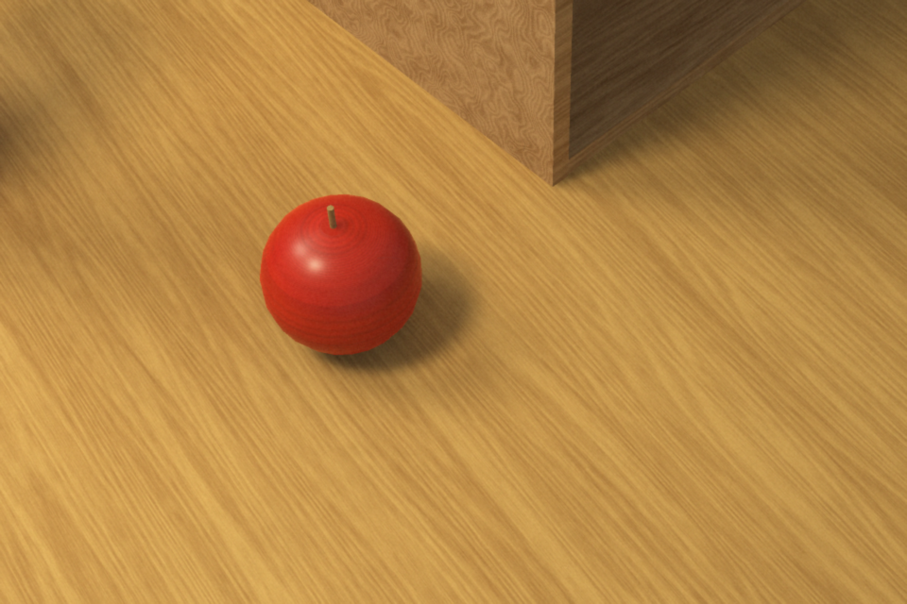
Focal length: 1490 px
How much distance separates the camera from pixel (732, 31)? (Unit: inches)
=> About 26.1 inches.
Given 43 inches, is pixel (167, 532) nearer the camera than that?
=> Yes.
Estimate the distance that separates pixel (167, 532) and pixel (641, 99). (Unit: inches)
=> About 10.7 inches.
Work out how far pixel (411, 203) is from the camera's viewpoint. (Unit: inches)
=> About 24.5 inches.
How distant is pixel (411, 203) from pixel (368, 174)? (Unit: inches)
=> About 1.0 inches.
